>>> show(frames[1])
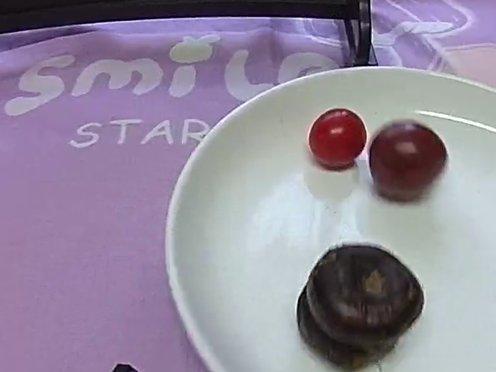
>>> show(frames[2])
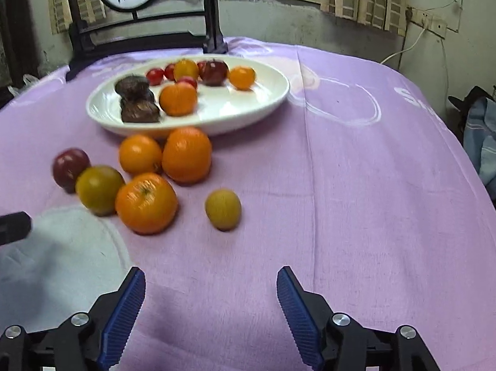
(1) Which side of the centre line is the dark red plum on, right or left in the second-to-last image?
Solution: right
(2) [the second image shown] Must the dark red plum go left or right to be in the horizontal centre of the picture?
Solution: right
